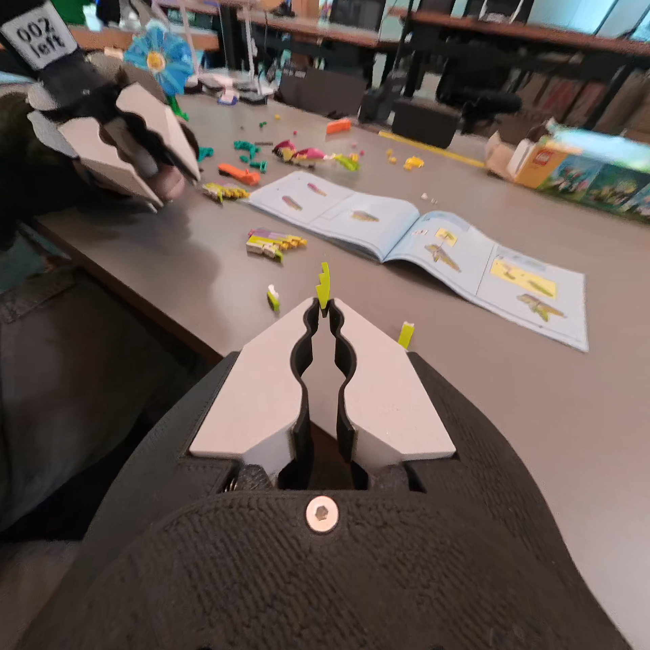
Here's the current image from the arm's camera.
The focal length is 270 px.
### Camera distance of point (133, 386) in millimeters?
344 mm.

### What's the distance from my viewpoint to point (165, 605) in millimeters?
40 mm.

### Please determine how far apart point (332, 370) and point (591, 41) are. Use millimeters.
1791 mm.

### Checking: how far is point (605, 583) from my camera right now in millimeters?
131 mm.

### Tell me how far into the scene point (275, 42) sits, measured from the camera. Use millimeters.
1802 mm.

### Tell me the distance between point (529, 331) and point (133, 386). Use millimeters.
439 mm.

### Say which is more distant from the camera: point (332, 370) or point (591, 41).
Point (591, 41).

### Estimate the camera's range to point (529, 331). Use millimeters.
238 mm.

